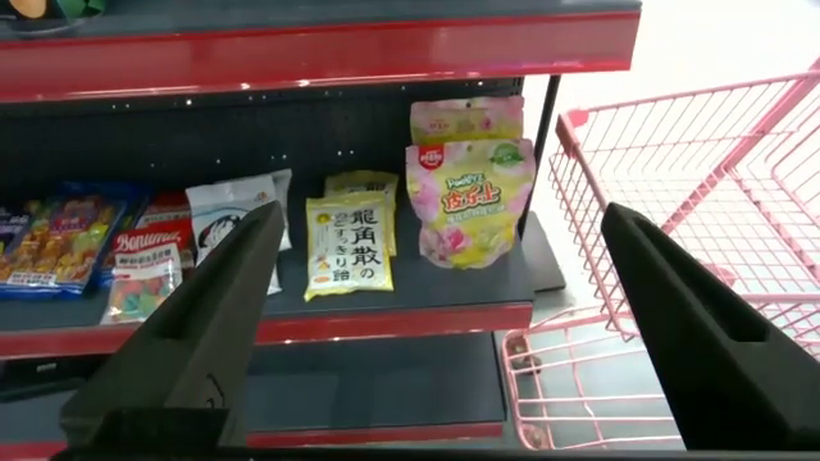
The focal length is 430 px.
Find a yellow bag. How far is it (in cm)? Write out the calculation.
Position in the image: (349, 260)
Endpoints: (308, 248), (385, 243)
Span in the image = √((385 − 308)² + (248 − 243)²) = 77 px
Actual span ≈ 11.9 cm
Depth = focal length × actual span / span in the image = 430 × 11.9 / 77 = 66.5 cm
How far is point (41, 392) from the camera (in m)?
0.94
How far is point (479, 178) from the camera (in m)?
0.56
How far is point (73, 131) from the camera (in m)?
0.70
